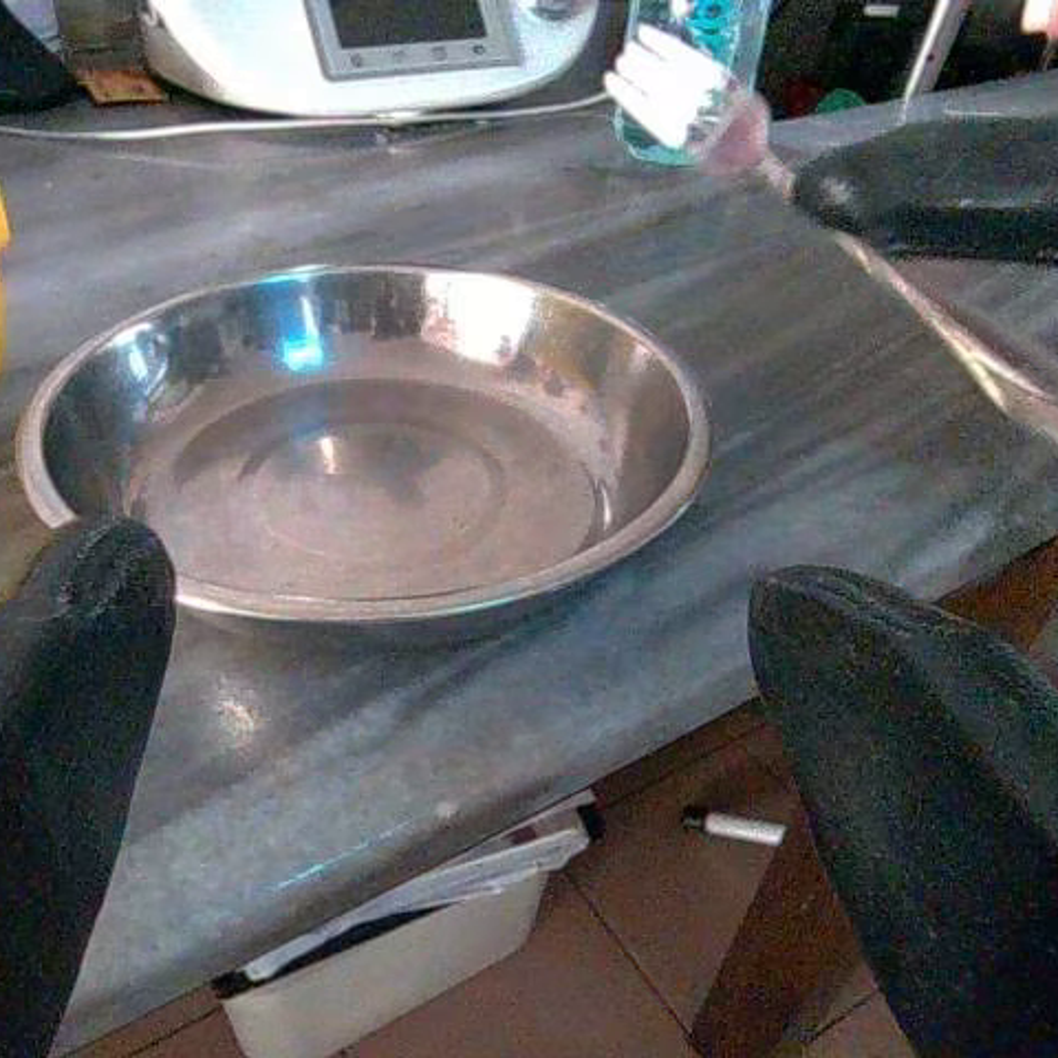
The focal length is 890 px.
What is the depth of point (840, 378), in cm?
28.1
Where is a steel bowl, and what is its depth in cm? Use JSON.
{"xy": [378, 450], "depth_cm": 24.6}
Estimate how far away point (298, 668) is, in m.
0.18
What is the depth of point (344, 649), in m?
0.19
